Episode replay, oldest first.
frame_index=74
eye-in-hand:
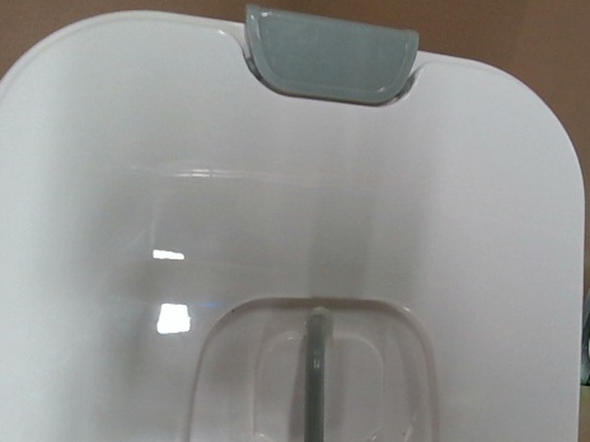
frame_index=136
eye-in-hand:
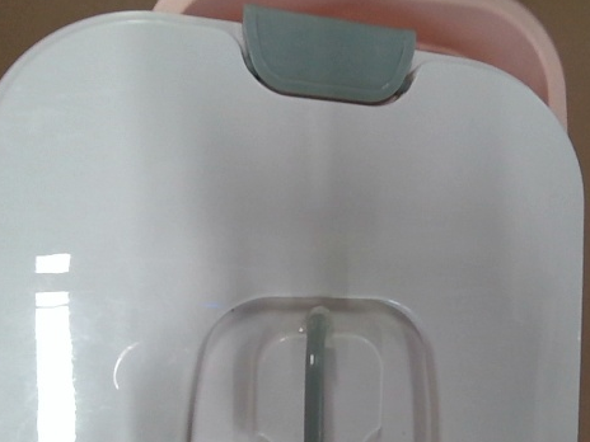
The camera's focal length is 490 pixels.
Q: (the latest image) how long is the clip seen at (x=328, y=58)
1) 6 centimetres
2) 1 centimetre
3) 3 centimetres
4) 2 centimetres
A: 1
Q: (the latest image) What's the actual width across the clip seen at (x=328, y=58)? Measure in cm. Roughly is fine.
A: 3 centimetres
